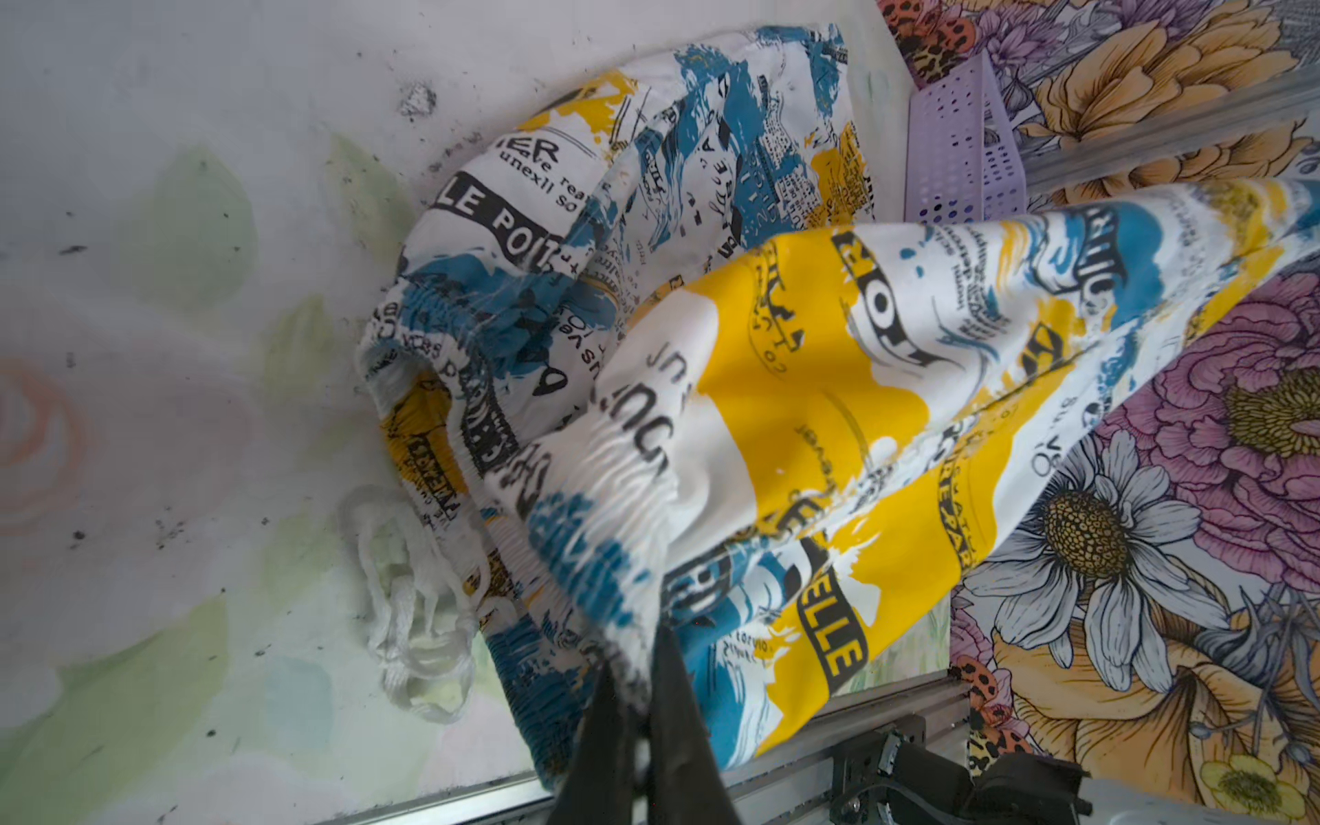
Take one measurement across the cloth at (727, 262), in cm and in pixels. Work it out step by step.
Physical size ~ 23.5 cm
Edge pixels: (575, 96), (991, 550)
Size in the image = sqrt((991 - 575)**2 + (550 - 96)**2) = 616 px
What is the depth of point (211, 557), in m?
0.139
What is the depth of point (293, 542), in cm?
15.3
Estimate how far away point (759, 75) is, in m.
0.332
